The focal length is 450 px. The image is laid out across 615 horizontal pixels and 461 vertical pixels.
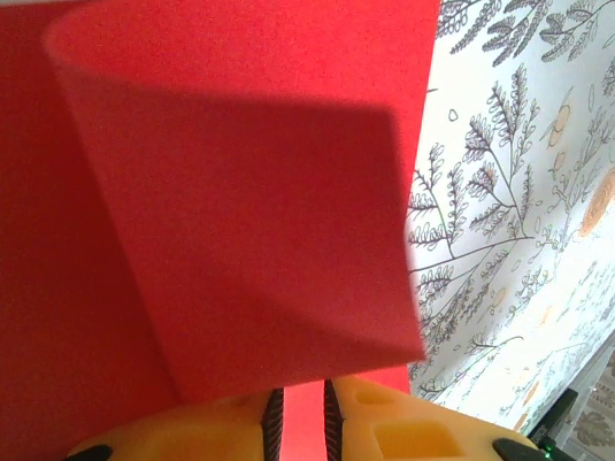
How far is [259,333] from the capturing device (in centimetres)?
7.9

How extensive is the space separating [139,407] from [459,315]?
115 mm

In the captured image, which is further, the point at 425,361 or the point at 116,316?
the point at 425,361

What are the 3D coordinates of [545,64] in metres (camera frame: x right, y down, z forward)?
(0.063, -0.044, 0.121)

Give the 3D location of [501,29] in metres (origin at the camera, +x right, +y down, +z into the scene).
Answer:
(0.042, -0.044, 0.098)

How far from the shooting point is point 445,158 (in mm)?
104

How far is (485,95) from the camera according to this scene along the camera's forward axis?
10.5 centimetres

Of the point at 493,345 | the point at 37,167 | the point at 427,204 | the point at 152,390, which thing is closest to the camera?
the point at 37,167

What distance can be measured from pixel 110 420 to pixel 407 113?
74 mm

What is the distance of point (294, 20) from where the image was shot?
6.1cm

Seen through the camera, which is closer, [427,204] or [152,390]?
[152,390]

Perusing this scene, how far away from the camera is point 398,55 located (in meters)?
0.078

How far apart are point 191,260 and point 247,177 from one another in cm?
1.5

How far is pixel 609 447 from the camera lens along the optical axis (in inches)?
27.12

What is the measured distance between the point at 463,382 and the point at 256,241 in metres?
0.154

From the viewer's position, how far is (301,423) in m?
0.106

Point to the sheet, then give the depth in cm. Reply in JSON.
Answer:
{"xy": [254, 219], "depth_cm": 7.0}

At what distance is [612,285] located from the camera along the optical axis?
0.380m
